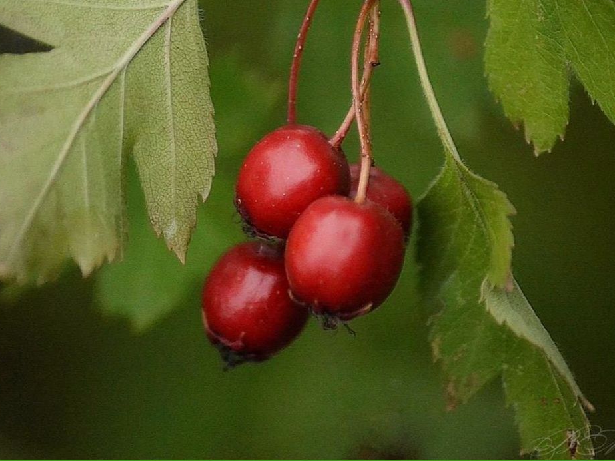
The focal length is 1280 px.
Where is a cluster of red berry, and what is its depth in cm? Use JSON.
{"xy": [302, 244], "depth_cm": 12.1}
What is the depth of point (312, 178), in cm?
12.6
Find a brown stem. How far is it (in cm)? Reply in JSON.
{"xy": [366, 76], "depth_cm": 13.1}
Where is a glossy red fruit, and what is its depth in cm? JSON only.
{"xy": [344, 256], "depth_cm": 12.0}
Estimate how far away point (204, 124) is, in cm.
13.3
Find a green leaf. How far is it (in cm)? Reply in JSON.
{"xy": [78, 111], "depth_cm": 12.8}
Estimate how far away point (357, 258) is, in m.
0.12
